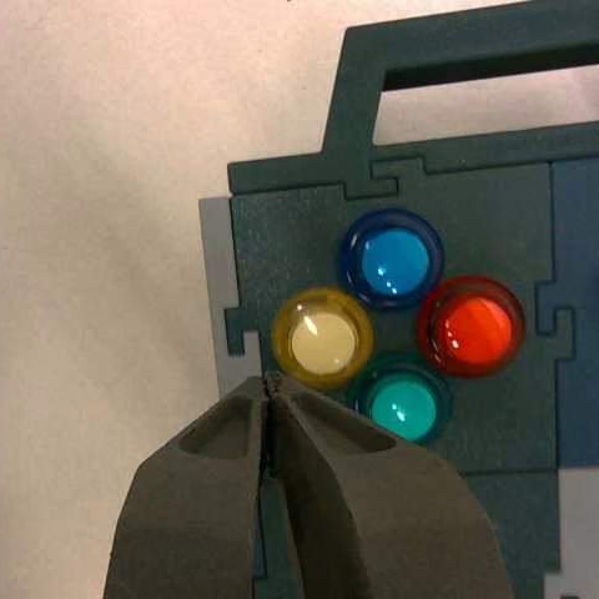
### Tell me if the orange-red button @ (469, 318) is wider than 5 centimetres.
no

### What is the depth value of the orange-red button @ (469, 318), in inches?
6.4 inches

